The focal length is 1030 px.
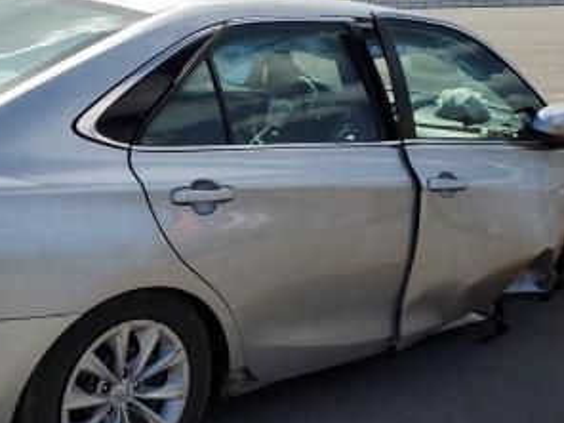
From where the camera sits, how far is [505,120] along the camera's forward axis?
15.8 feet

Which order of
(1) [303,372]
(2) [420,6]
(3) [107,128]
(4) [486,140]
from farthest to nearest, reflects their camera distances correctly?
(2) [420,6] > (4) [486,140] > (1) [303,372] > (3) [107,128]

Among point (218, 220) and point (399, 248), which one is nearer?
point (218, 220)

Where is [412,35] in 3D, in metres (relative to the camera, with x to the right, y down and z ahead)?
(0.52, -0.72, 4.35)

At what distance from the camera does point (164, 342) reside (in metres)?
3.25

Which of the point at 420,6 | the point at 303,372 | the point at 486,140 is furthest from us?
the point at 420,6

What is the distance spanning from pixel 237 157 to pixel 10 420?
3.75 feet

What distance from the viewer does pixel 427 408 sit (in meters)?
4.15

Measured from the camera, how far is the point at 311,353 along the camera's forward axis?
3.81 m

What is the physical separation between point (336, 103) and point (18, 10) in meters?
1.22

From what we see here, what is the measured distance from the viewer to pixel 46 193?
112 inches

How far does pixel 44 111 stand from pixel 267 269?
948 mm

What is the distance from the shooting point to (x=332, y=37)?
400 centimetres

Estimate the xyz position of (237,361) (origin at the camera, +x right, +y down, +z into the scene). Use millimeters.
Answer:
(-152, 510, 3518)

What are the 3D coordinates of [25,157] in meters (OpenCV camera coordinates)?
(-0.72, -0.15, 2.86)

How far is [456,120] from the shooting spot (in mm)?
4628

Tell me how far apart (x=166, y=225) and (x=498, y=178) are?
185 centimetres

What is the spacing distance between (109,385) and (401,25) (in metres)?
2.01

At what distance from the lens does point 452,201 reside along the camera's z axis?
165 inches

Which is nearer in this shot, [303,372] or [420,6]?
[303,372]

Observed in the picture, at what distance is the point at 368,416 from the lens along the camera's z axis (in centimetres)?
404

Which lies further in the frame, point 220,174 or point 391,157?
point 391,157

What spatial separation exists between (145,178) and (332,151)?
90 cm
